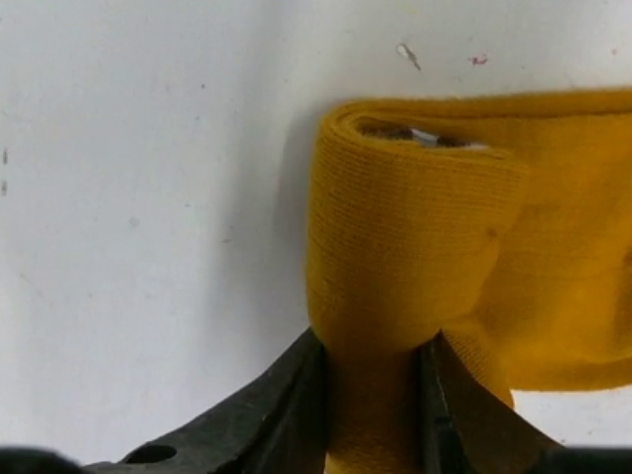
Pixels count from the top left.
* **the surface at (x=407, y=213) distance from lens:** 12 cm.
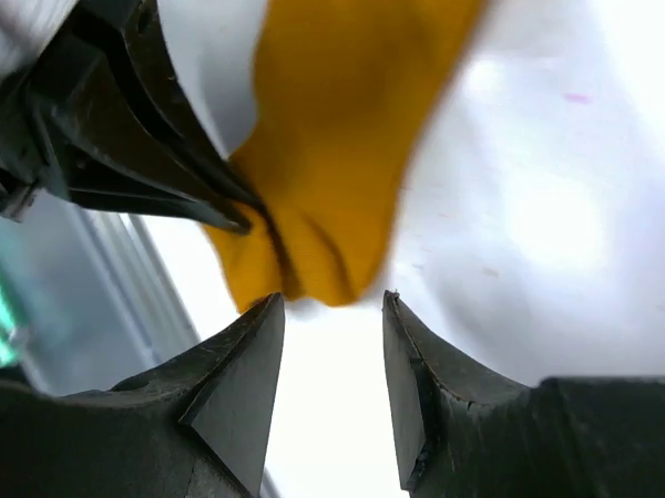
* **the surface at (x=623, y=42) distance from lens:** 12 cm.
